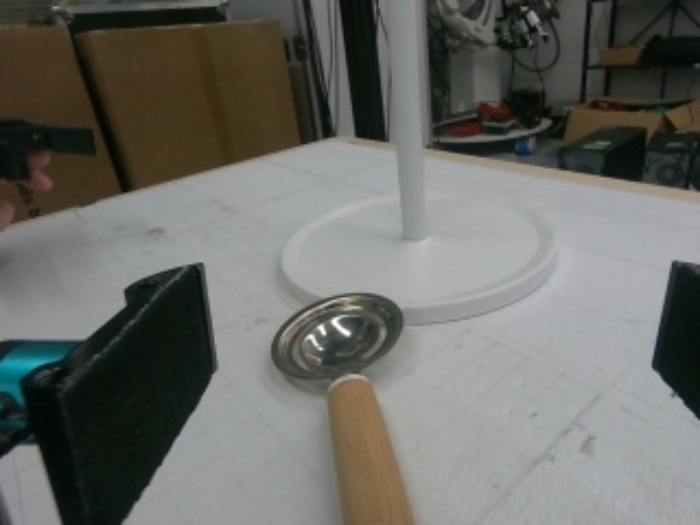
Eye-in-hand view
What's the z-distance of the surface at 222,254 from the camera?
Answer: 0.41 m
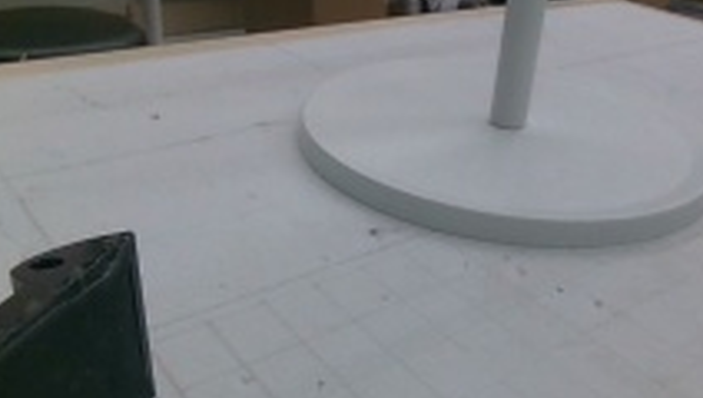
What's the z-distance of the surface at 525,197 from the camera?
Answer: 0.30 m
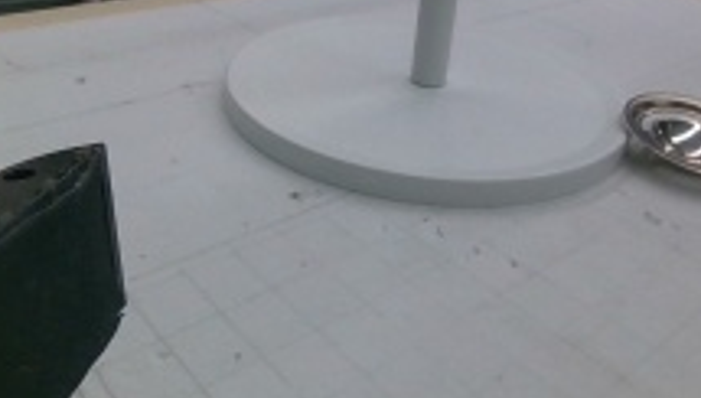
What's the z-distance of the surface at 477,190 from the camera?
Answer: 0.29 m
